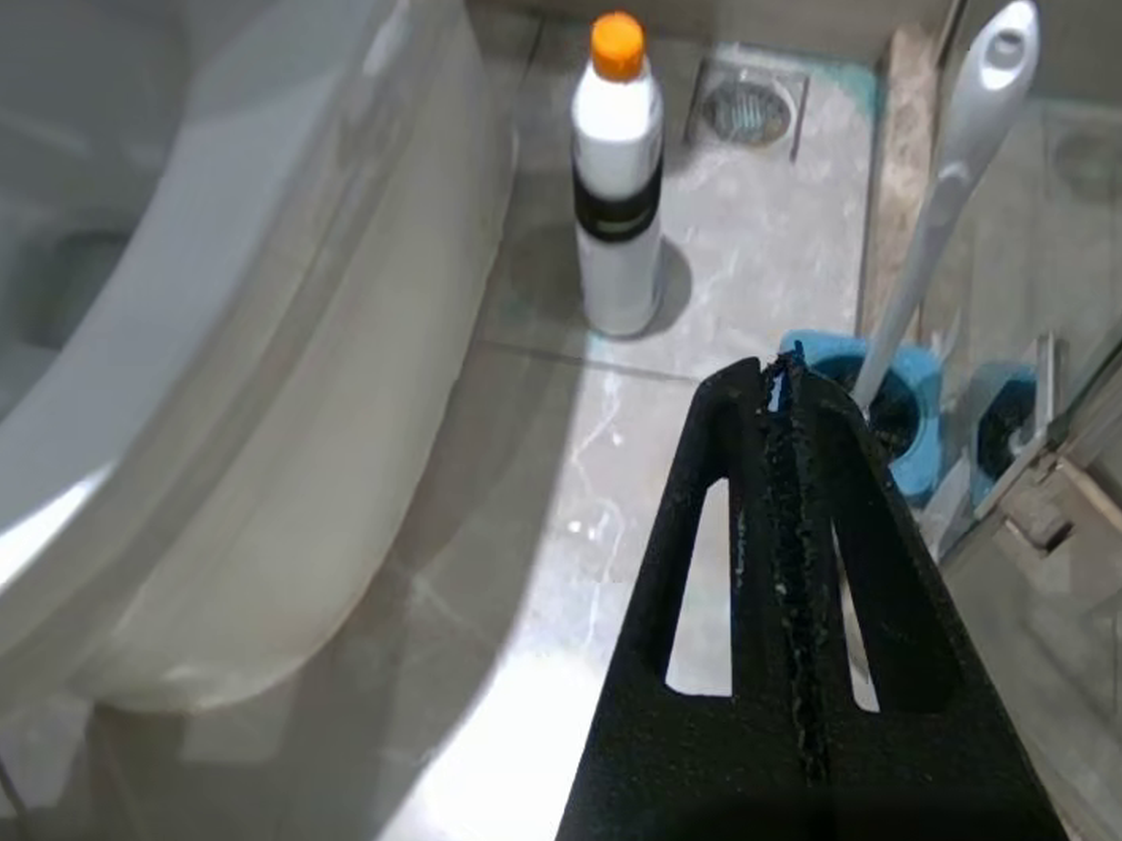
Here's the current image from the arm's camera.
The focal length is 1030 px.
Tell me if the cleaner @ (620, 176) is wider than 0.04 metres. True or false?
true
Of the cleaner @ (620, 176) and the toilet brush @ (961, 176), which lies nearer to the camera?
toilet brush
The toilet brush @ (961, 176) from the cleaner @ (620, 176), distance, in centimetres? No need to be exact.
28
